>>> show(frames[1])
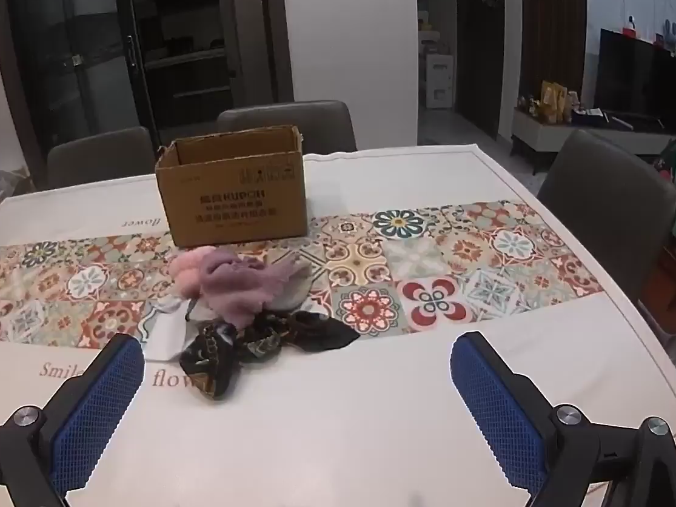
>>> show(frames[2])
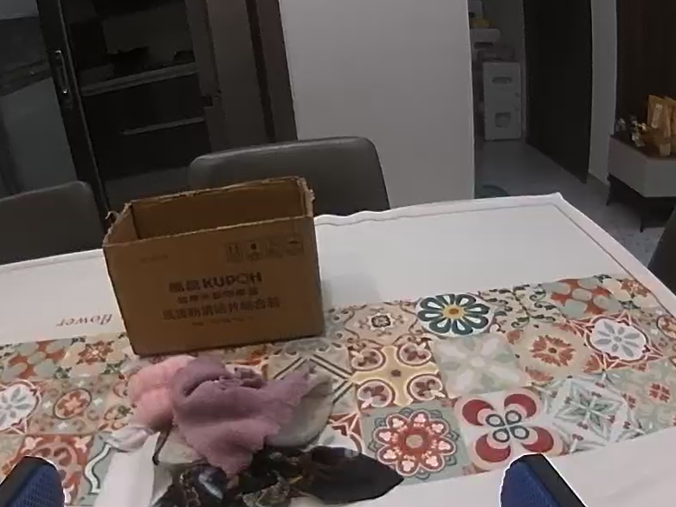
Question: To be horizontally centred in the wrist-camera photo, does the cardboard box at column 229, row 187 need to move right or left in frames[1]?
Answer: right

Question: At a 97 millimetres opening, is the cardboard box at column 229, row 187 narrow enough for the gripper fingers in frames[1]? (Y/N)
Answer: N.

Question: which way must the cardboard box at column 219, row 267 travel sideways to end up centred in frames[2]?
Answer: right

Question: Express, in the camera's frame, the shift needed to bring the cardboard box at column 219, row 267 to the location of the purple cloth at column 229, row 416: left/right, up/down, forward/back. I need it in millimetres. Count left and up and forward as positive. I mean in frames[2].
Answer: -22, -135, -119

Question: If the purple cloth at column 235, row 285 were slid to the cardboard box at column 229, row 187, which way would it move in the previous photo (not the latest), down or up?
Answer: up

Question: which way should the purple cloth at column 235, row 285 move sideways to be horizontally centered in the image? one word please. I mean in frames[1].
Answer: right

